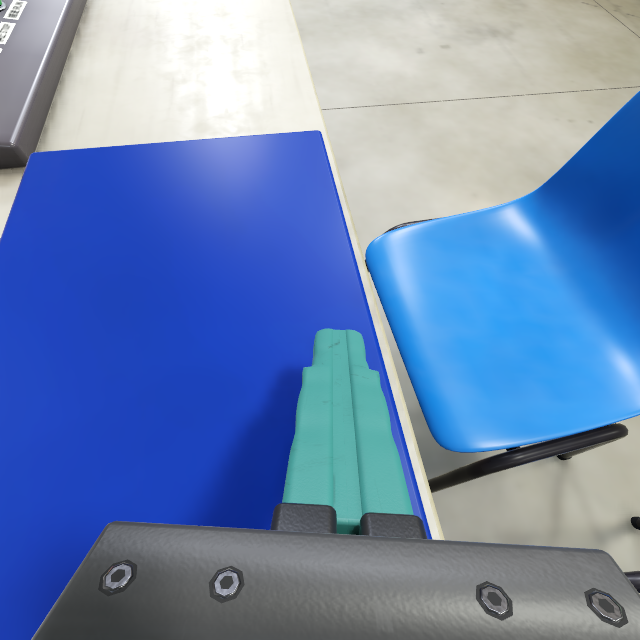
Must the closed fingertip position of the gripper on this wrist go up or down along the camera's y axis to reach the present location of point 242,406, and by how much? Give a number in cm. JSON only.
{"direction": "down", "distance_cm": 3.3}

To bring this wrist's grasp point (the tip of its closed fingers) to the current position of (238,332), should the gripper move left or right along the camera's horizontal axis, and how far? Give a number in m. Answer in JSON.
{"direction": "left", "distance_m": 0.056}

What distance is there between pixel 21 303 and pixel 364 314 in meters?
0.205

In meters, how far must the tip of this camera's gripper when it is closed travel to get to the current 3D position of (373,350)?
0.042

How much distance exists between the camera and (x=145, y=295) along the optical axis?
0.715ft

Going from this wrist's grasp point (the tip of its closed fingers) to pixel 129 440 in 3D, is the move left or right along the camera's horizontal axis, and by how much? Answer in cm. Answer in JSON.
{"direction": "left", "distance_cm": 10.3}

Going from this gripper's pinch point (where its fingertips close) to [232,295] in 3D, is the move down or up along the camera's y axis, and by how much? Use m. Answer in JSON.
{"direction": "up", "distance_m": 0.027}

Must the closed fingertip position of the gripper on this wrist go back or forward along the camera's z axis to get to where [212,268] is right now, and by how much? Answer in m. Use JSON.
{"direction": "forward", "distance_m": 0.061}

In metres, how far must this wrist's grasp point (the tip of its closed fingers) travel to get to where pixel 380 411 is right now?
0.065

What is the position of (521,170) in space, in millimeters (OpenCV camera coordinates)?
(856, -635, 1518)

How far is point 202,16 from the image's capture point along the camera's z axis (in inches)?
20.41

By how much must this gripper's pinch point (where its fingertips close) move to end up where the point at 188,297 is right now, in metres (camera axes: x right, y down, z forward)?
(-0.089, -0.026, 0.050)

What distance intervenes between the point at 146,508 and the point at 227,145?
0.261 m

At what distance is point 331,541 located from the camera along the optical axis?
0.184 feet

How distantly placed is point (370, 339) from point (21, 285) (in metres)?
0.215

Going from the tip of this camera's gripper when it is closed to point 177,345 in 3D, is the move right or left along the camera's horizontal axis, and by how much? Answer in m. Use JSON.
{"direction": "left", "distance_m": 0.089}

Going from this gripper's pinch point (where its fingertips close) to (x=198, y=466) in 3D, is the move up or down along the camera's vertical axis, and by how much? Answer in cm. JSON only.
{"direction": "down", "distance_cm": 5.8}

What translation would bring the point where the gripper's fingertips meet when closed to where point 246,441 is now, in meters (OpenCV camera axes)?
(-0.045, 0.048, 0.010)

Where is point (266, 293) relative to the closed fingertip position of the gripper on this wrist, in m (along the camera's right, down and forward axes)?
(-0.042, -0.028, 0.053)

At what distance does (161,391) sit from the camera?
0.619ft
